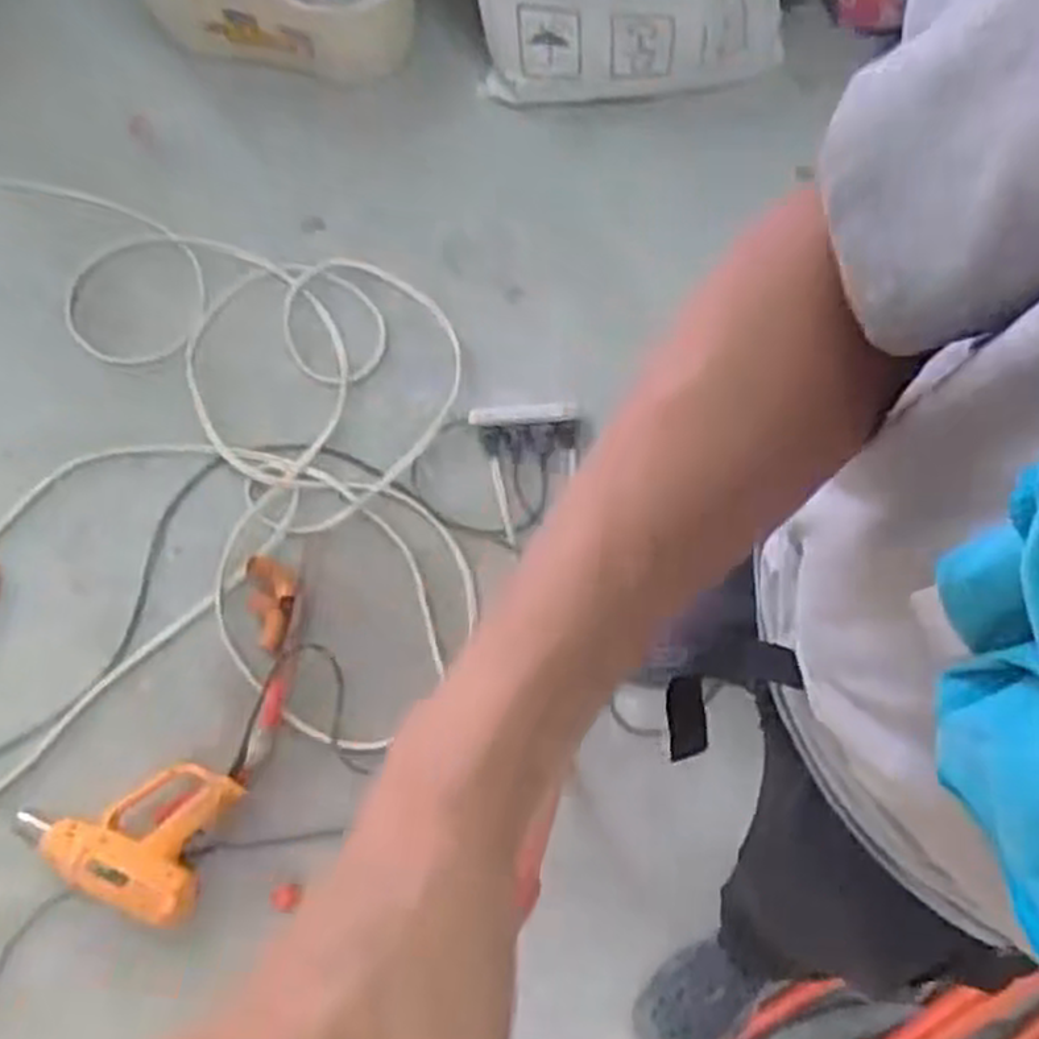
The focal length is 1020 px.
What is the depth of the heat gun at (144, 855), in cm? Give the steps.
Edges: (18, 815), (227, 815)
Actual span ≈ 27.2 cm
Span in the image = 227 - 18 = 209 px
Distance from the camera = focal length · actual span / span in the image = 1020 · 27.2 / 209 = 132.7 cm
